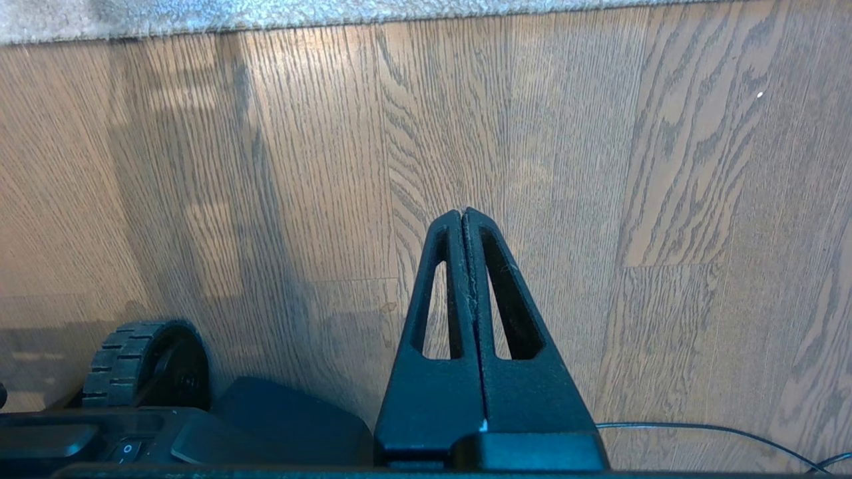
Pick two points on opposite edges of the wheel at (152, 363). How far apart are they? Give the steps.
Physical size ≈ 12.5 cm
Edges: (90, 363), (207, 364)
Size in pixels = √((207 − 90)² + (364 − 363)²) = 117 px
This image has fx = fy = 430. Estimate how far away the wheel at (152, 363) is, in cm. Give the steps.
Distance from the camera = focal length × physical size ÷ size in pixels = 430 × 12.5 ÷ 117 = 45.9 cm
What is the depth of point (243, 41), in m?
0.396
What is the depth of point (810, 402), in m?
0.569
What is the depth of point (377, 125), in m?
0.425
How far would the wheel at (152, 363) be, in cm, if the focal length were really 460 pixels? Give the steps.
Distance from the camera = focal length × physical size ÷ size in pixels = 460 × 12.5 ÷ 117 = 49.1 cm
